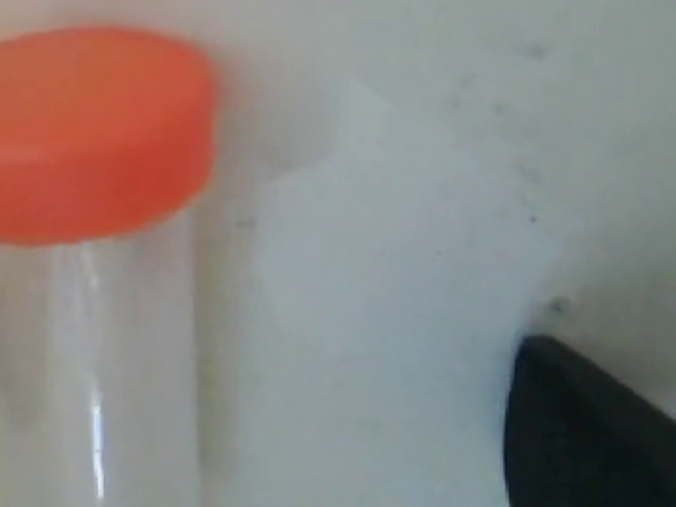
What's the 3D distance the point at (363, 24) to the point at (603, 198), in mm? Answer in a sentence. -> Taking depth into account, the point at (363, 24) and the point at (603, 198) are 33 millimetres apart.
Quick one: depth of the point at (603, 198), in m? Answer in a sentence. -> Looking through the camera, the point at (603, 198) is about 0.108 metres away.
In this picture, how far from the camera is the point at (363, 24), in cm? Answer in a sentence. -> The camera sees the point at (363, 24) at a depth of 10.3 centimetres.
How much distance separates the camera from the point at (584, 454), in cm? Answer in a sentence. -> The point at (584, 454) has a depth from the camera of 9.9 centimetres.
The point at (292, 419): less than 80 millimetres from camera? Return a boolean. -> False
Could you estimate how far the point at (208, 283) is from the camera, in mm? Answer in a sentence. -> The camera is separated from the point at (208, 283) by 123 millimetres.
